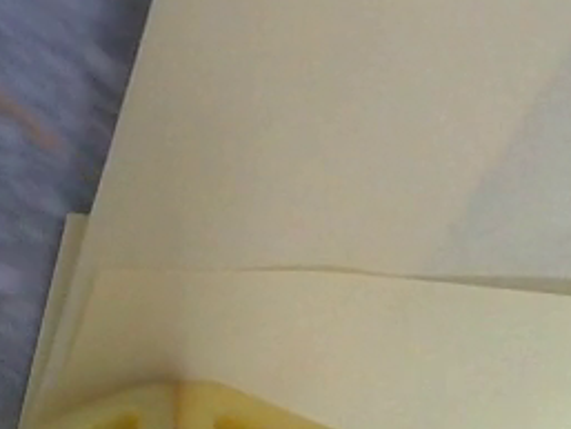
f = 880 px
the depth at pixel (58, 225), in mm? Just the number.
83
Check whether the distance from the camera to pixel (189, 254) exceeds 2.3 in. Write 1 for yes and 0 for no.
1
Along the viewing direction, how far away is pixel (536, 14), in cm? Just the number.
10.5
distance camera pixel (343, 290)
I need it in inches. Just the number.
4.0
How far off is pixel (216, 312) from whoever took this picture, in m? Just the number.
0.093
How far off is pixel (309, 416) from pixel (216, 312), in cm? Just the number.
2.1
